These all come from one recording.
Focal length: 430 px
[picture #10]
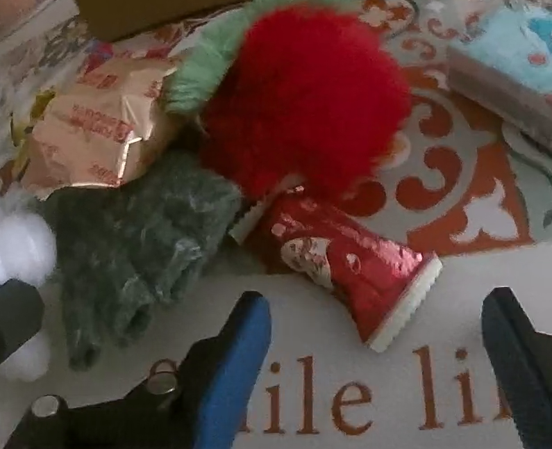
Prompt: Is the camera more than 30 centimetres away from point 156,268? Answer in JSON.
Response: {"estimate": false}

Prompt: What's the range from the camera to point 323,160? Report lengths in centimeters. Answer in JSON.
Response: {"estimate_cm": 13.0}

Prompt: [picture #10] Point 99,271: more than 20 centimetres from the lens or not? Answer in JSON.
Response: {"estimate": false}

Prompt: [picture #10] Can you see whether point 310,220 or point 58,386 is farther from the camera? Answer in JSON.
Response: {"estimate": "point 58,386"}

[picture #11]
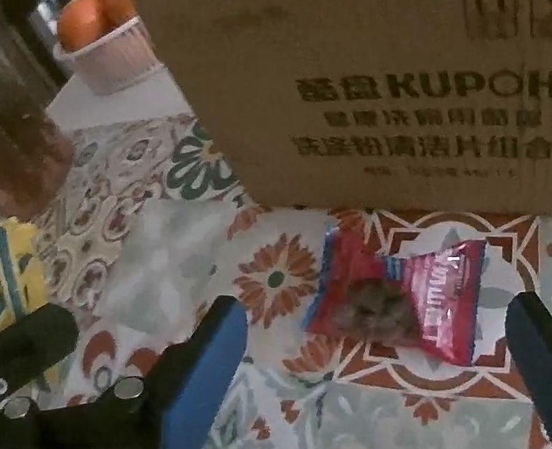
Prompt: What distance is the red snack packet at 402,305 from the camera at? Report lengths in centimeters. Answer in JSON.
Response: {"estimate_cm": 18.4}

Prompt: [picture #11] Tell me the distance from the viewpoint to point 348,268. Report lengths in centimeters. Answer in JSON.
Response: {"estimate_cm": 20.5}

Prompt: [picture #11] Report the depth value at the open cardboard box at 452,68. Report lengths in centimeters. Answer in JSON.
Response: {"estimate_cm": 13.4}

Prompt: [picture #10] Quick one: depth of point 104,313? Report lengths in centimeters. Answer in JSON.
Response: {"estimate_cm": 13.0}

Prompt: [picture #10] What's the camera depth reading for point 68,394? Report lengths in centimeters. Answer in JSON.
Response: {"estimate_cm": 15.4}

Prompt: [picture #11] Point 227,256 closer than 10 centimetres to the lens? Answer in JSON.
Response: {"estimate": false}

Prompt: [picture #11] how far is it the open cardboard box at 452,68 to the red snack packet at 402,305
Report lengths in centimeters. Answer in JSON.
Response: {"estimate_cm": 10.4}

